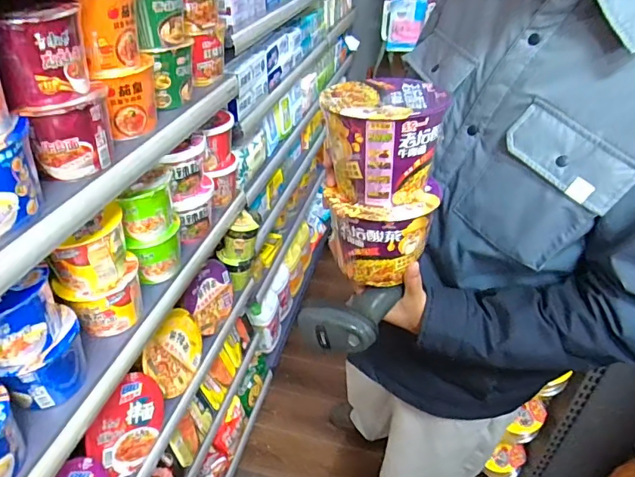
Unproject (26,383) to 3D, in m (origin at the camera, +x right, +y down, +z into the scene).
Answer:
(-0.395, 0.197, 0.621)

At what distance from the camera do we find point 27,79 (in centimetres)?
53.3

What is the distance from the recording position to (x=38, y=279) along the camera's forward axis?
597 mm

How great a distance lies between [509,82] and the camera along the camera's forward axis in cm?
49.8

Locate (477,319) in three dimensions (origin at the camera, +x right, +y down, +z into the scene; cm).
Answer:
(19.2, 9.7, 54.8)

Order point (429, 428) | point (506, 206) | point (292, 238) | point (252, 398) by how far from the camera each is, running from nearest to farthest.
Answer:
point (506, 206) < point (429, 428) < point (252, 398) < point (292, 238)

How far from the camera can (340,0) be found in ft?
5.875

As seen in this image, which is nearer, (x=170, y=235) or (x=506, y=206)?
(x=506, y=206)

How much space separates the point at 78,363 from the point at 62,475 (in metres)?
0.189

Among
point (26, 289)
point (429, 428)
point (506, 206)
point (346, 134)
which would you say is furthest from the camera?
point (429, 428)

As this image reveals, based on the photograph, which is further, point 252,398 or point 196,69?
point 252,398

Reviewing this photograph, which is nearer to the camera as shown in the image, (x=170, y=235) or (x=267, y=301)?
(x=170, y=235)

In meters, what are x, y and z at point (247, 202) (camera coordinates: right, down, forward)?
(-0.181, -0.093, 1.181)

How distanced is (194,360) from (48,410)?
403 mm

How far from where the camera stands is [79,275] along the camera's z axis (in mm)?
706

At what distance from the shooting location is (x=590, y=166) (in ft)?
1.492

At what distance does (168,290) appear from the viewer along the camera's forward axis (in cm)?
89.4

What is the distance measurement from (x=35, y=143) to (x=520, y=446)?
43.16 inches

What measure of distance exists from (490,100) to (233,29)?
64.6cm

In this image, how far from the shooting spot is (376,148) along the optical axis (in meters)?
0.445

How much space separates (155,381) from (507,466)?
81.9cm

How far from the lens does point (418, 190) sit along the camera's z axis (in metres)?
0.508

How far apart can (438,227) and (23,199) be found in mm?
498
